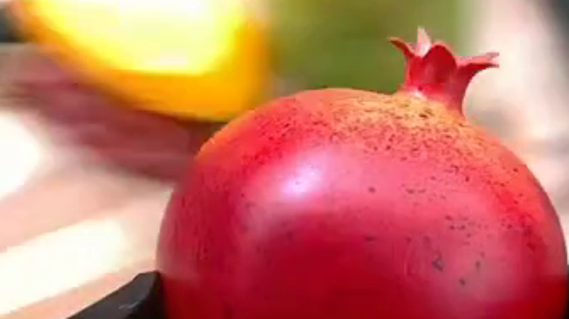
Prompt: Which is farther out, the spot at (299, 184) or the spot at (191, 11)?
Response: the spot at (191, 11)

Prompt: Which sits in front relative to the camera, the spot at (284, 141) or the spot at (22, 289)?
Response: the spot at (284, 141)

Prompt: Let me know the depth of the red pomegranate seen at (366, 292). A rough figure will do.
Response: 8 cm

Prompt: From where the camera is, is the spot at (372, 287) the more distant one compared to the spot at (21, 26)? Yes or no?
Response: no

Prompt: how far the spot at (202, 253) from the red pomegranate seen at (366, 292)
A rough figure will do.
Response: 3 cm

Prompt: how far away is the spot at (202, 253) from the camera in this shot
A rough figure will do.
Response: 9 cm

Prompt: Calculate the distance from the spot at (372, 287) to the spot at (299, 184). A rough figure will do.
Response: 2 cm

Prompt: Work out how far the spot at (191, 11) is from the spot at (21, 26). A rough figure will do.
Response: 12 cm

